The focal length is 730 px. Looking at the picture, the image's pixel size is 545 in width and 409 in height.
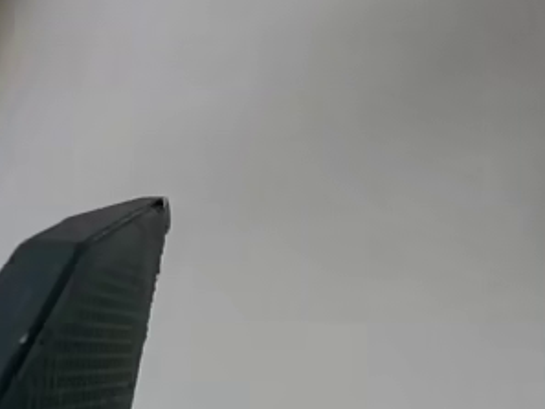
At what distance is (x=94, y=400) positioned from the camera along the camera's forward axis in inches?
3.11

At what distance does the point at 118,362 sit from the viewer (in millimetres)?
87

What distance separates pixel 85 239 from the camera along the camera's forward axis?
3.18 inches

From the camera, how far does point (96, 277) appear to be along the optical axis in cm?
8.1

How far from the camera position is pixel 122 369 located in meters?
0.089

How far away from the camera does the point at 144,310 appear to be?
0.322 ft

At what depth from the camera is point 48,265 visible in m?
0.076
